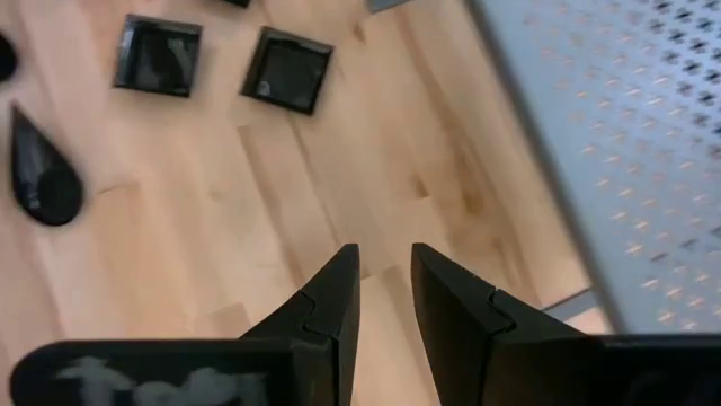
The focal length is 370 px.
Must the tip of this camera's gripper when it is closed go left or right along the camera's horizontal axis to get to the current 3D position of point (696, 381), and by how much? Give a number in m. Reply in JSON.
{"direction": "right", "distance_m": 0.024}

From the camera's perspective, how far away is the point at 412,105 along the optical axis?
1.039 ft

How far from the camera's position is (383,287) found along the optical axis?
30.4 centimetres

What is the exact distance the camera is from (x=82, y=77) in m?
0.30

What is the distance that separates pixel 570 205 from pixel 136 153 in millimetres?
309

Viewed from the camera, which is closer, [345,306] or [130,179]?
[345,306]

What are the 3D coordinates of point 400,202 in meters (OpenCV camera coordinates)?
(0.036, 0.000, 0.310)

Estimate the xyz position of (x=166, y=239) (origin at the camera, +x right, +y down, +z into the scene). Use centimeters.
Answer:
(-15.5, 3.0, 29.5)

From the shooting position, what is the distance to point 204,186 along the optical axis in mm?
300

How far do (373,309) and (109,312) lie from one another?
0.21 meters

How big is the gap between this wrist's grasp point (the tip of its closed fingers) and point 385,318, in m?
0.21

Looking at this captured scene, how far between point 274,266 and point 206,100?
14.8cm

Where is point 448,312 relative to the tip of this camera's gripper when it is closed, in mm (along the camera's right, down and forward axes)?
(8, 4, -33)

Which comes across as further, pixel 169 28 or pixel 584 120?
pixel 169 28

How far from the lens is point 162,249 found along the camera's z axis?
29.4 centimetres

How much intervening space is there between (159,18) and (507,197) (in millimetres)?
334

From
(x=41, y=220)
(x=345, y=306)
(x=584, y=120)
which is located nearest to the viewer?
(x=345, y=306)

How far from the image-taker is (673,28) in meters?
0.17

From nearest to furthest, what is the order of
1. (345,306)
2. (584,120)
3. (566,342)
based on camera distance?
(566,342) → (345,306) → (584,120)

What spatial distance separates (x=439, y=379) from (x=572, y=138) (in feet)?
0.43

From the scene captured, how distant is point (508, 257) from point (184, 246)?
27.0cm

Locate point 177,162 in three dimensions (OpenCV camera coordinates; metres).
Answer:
(-0.148, -0.032, 0.300)

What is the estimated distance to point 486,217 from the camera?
1.035 ft

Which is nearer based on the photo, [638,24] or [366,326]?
[638,24]

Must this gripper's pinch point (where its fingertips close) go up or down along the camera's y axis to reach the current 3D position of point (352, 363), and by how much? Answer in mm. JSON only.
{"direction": "down", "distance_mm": 19}

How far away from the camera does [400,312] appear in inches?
11.95

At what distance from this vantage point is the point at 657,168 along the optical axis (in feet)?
0.54
